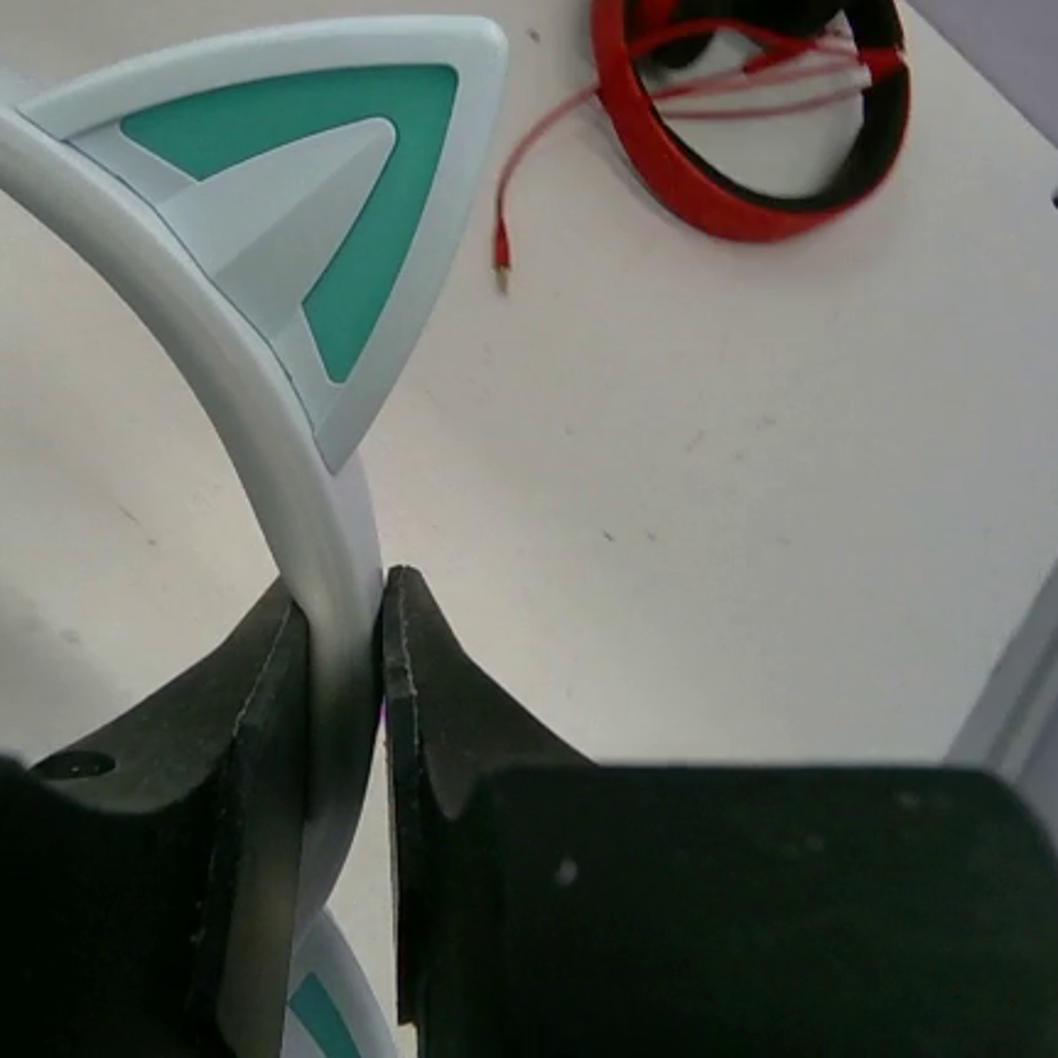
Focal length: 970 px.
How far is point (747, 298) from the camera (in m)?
0.492
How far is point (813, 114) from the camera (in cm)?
53.0
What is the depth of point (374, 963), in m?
0.371
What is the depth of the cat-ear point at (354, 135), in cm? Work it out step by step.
Real size ≈ 4.0 cm
Opposite edges: (201, 268), (487, 21)
Size in the image = √((487 - 201)² + (268 - 21)²) = 378 px
Distance from the camera = focal length · real size / size in the image = 970 · 4.0 / 378 = 10.3 cm
